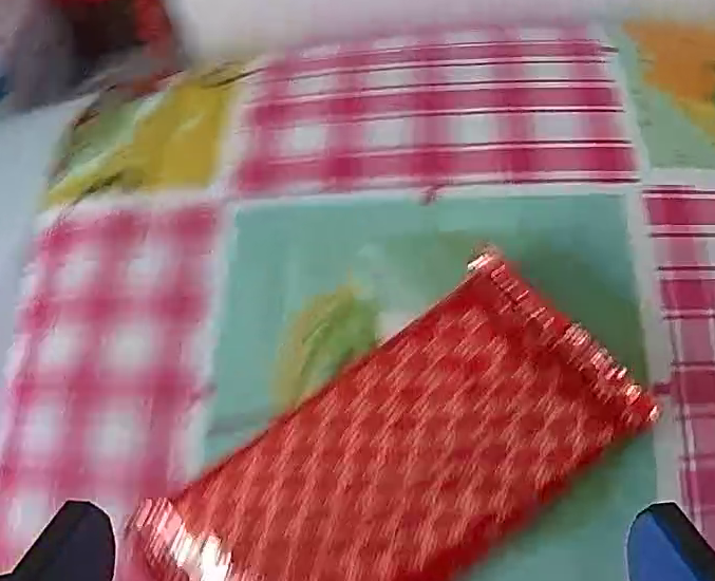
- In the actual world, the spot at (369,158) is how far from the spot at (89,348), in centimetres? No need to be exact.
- 10 centimetres
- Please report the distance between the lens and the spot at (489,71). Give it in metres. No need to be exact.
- 0.20 metres
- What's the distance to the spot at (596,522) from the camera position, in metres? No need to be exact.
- 0.14 metres
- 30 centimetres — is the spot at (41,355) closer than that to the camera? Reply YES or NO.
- YES
